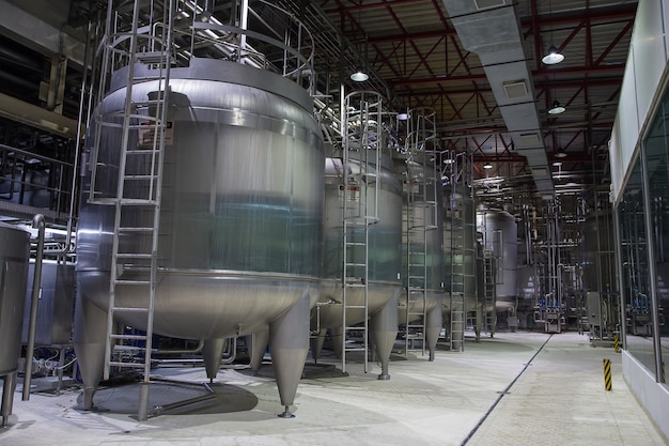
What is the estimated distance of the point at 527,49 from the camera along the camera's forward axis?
16.5 m

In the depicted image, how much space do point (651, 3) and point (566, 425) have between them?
525 centimetres

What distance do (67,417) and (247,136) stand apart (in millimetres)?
4155

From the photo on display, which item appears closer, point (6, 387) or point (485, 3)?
point (6, 387)

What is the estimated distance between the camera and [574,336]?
25812 mm

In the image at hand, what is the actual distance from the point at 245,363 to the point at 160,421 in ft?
20.7

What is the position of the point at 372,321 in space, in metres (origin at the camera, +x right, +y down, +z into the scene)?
(0.78, 2.01, 10.95)

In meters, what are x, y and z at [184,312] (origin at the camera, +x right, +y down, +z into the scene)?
(-1.76, 1.05, 6.29)

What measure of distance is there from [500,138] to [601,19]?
10.3 meters

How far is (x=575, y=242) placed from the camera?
28.2 meters

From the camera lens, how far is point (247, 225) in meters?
6.59

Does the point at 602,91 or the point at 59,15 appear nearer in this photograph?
the point at 59,15

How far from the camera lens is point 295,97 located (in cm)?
762

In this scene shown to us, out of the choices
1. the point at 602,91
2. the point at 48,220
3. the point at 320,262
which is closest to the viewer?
the point at 320,262

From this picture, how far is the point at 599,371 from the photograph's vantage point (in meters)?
12.9

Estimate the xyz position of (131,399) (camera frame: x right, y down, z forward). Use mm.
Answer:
(-2969, 2585, 7852)

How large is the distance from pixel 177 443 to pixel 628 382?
8801 mm

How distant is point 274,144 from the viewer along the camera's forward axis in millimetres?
6926

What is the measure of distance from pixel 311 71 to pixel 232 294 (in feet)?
12.8

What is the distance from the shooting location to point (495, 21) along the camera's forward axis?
9.50 meters

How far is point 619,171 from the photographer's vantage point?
10.4m

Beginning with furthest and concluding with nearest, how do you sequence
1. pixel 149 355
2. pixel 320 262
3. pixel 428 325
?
pixel 428 325 > pixel 320 262 > pixel 149 355

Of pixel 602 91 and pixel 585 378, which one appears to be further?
pixel 602 91
